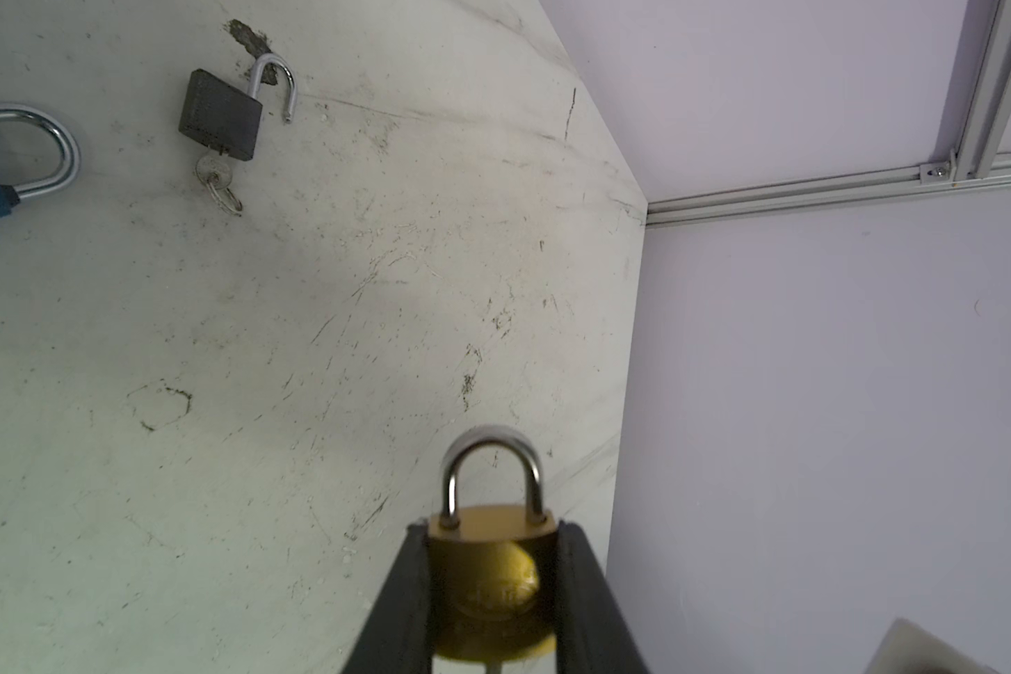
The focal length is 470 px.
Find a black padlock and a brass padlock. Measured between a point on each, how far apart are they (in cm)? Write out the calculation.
Black padlock: at (224, 113), depth ≈ 22.3 cm
Brass padlock: at (492, 544), depth ≈ 8.3 cm
Difference across the image ≈ 17.6 cm
Depth difference = 22.3 − 8.3 = 14.0 cm
Distance = √(difference across the image² + depth difference²) = √(17.6² + 14.0²) = 22.5 cm
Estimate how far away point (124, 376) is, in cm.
19.7
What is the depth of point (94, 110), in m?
0.192
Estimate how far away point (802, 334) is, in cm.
63.3
